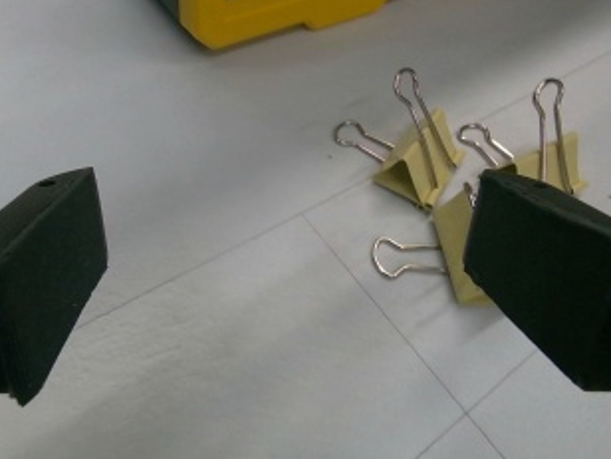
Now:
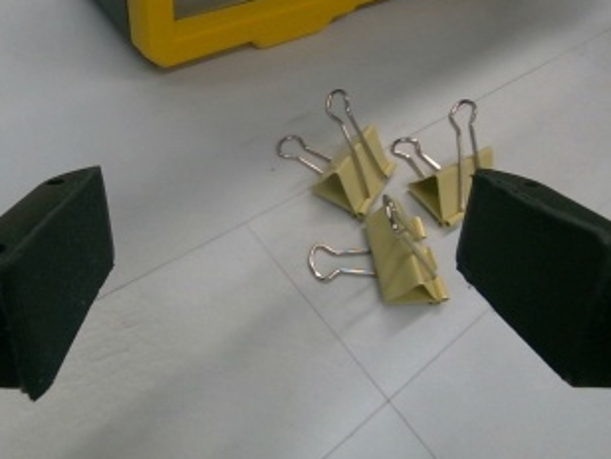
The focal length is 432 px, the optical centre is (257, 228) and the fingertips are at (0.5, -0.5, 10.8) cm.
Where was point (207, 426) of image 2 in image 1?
[265, 433]
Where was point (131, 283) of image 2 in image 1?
[182, 275]
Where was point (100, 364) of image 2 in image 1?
[150, 362]
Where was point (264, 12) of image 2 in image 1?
out of view
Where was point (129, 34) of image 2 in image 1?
[178, 15]
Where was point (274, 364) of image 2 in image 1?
[337, 368]
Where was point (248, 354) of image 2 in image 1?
[309, 356]
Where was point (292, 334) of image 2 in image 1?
[356, 335]
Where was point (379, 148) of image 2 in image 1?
[448, 133]
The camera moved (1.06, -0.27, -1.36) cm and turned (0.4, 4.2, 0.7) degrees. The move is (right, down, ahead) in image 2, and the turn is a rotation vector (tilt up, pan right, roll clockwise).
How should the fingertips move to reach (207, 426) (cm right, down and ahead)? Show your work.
In image 1: (265, 433)
Lens distortion: small
Corrected for the turn = (265, 433) rotated by (-0.4, -4.2, -0.7) degrees = (236, 437)
Disparity in x = 236 - 207 = 29 px
Pixels from centre = 236 - 257 = -21 px
Depth = (focal length × move right - pixels from centre × move ahead) / disparity = (432 × 1.06 - (-21) × (-1.36)) / 29 = (457.92 - 28.56) / 29 = 429.36 / 29 = 14.8 cm
Right of the camera = (x - centre x) × depth / focal length = (207 - 257) × 14.8 / 432 = -1.7 cm
Down from the camera = (y - centre y) × depth / focal length = (426 - 228) × 14.8 / 432 = 6.8 cm
From the fingertips = (right, down, depth) - fingertips = (-1.7, 6.8, 14.8) - (0.5, -0.5, 10.8) = (-2.2, 7.3, 4.0) cm
Would closing now pinch that exact spot? no
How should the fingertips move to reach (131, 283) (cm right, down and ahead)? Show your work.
In image 1: (182, 275)
Lens distortion: small
Corrected for the turn = (182, 275) rotated by (-0.4, -4.2, -0.7) degrees = (149, 280)
Disparity in x = 149 - 131 = 18 px
Pixels from centre = 149 - 257 = -108 px
Depth = (focal length × move right - pixels from centre × move ahead) / disparity = (432 × 1.06 - (-108) × (-1.36)) / 18 = (457.92 - 146.88) / 18 = 311.04 / 18 = 17.3 cm
Right of the camera = (x - centre x) × depth / focal length = (131 - 257) × 17.3 / 432 = -5.0 cm
Down from the camera = (y - centre y) × depth / focal length = (283 - 228) × 17.3 / 432 = 2.2 cm
From the fingertips = (right, down, depth) - fingertips = (-5.0, 2.2, 17.3) - (0.5, -0.5, 10.8) = (-5.5, 2.7, 6.5) cm
Would closing now pinch that exact spot? no
